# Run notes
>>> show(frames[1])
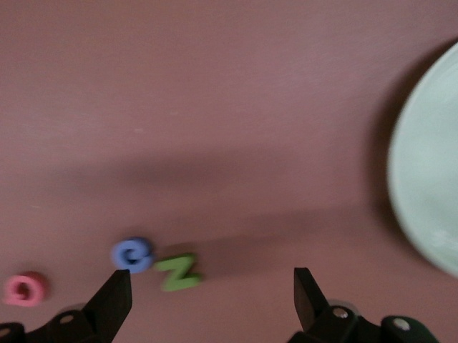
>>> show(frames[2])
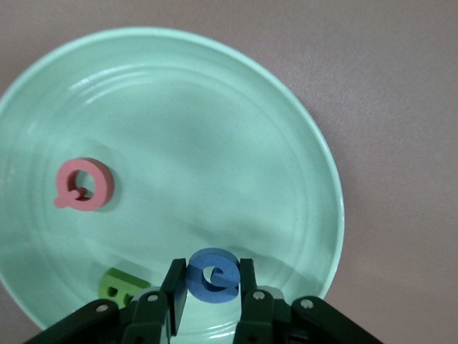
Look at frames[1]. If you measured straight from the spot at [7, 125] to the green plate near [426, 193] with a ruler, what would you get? approx 354 mm
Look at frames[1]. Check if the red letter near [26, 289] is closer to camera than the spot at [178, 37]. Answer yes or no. No
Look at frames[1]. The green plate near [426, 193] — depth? Around 220 mm.
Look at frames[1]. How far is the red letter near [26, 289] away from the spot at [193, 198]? 187 mm
